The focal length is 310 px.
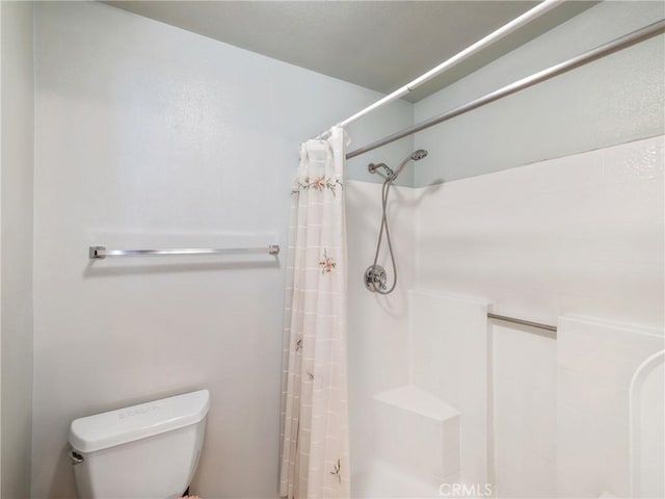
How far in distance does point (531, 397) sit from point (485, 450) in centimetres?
37

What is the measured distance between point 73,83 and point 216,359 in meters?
1.25

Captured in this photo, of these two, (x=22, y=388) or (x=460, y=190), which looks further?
(x=460, y=190)

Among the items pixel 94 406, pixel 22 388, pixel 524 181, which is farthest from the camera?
pixel 524 181

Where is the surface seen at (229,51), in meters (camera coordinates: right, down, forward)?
(-0.49, -0.95, 1.49)

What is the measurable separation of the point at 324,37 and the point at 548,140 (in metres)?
1.13

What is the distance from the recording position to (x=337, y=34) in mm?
1433

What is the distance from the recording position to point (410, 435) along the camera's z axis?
1718mm

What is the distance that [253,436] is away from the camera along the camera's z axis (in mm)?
1521

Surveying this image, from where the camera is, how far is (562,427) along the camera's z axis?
4.12 feet

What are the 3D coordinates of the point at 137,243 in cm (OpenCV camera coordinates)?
(-81, -2, 129)

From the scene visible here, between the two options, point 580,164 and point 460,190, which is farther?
point 460,190

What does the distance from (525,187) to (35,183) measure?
201cm

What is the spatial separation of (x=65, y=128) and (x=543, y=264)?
6.67 feet

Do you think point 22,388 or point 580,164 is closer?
point 22,388

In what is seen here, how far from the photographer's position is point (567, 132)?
1.36 m

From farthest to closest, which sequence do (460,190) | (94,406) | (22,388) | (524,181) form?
(460,190) > (524,181) > (94,406) > (22,388)

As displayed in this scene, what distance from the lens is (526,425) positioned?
4.66 ft

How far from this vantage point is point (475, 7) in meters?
1.29

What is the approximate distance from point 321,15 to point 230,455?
79.5 inches

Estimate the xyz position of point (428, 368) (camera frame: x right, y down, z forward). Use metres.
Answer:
(0.57, 0.71, 1.86)

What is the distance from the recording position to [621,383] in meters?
1.11

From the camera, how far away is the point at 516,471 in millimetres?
1443
